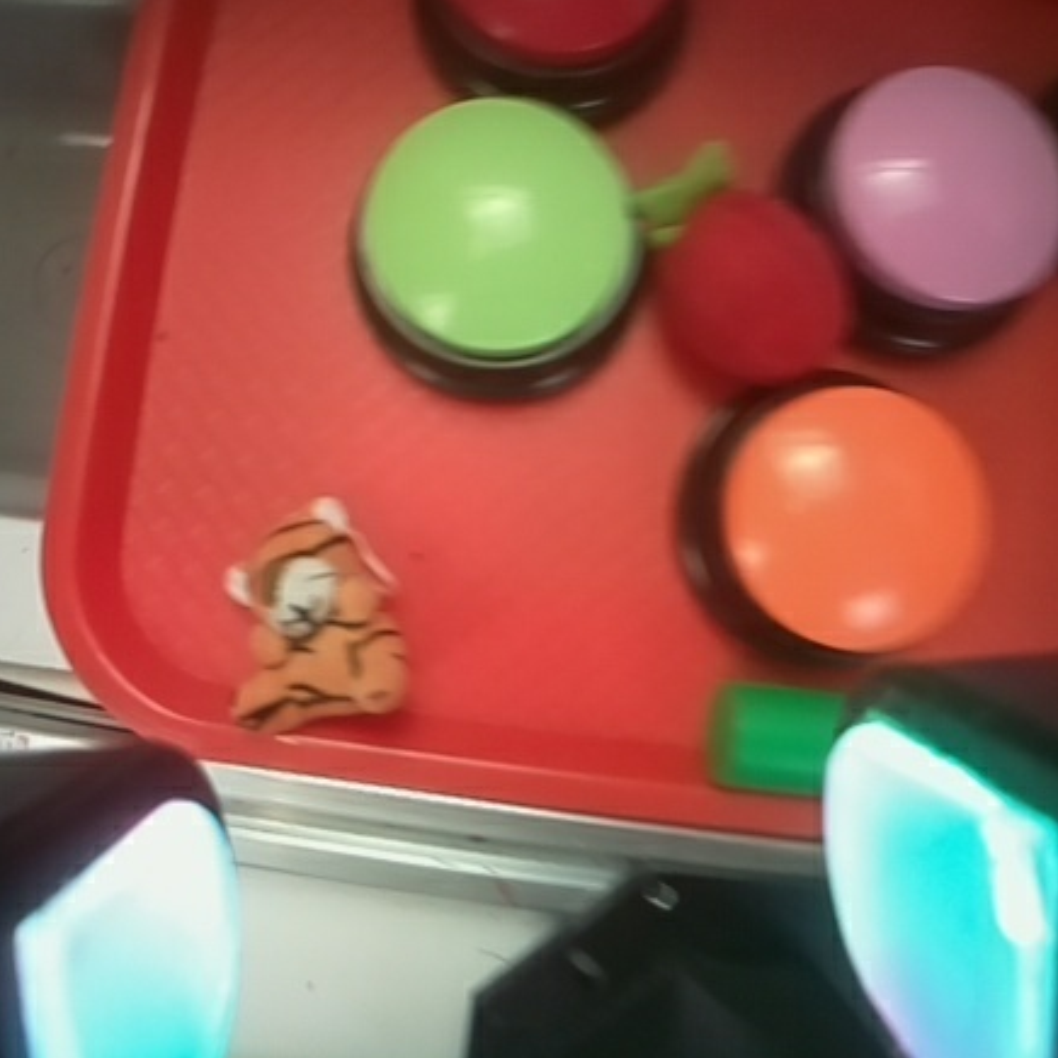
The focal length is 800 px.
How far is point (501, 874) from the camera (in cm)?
24.3
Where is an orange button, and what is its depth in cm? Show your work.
Position in the image: (857, 505)
Edges: (856, 387), (856, 651)
Size in the image = 651 - 387 = 264 px
True size ≈ 7.5 cm
Distance from the camera = focal length × true size / size in the image = 800 × 7.5 / 264 = 22.7 cm
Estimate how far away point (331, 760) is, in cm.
22.7
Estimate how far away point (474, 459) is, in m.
0.252
